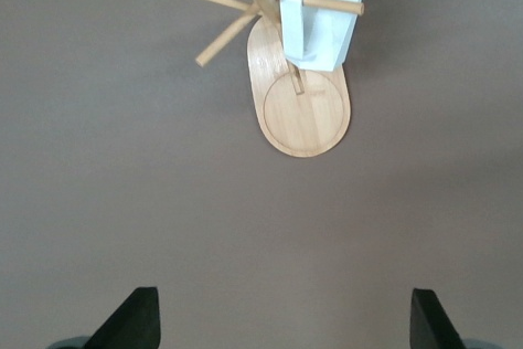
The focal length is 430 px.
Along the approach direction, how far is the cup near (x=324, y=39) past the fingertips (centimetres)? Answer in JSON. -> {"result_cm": 24.3}
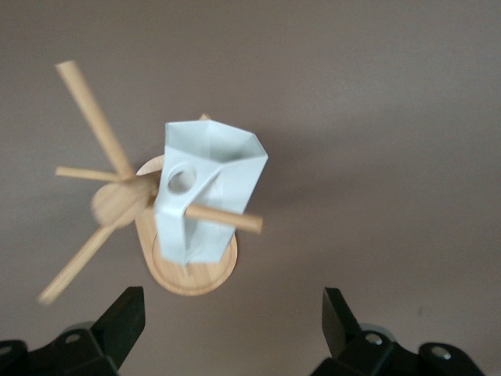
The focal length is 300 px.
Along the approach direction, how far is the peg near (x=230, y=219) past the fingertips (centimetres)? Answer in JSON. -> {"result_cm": 3.2}
